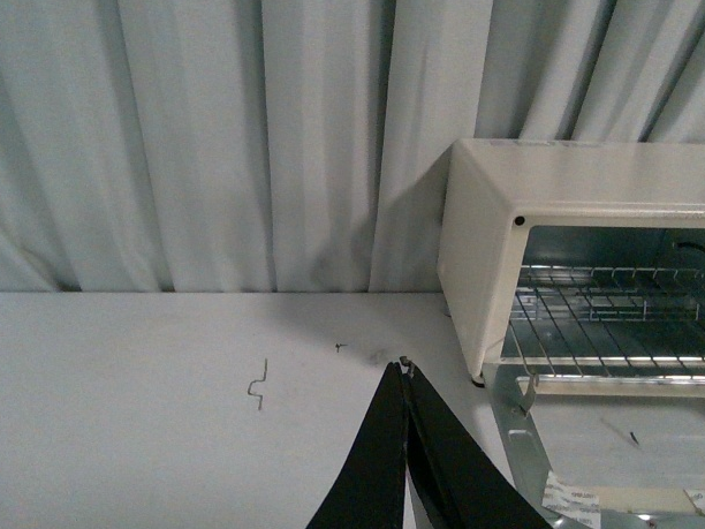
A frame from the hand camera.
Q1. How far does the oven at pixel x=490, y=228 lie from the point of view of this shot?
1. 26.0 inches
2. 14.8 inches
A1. 2

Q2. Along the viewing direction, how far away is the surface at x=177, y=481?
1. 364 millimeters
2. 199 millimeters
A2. 1

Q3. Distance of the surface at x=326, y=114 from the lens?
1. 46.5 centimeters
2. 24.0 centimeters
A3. 1

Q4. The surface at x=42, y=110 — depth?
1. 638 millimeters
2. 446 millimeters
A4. 2

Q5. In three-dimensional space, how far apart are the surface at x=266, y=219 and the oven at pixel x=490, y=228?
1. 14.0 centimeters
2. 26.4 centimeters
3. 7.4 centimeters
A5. 2

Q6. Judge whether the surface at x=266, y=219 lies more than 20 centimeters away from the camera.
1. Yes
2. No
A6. 1

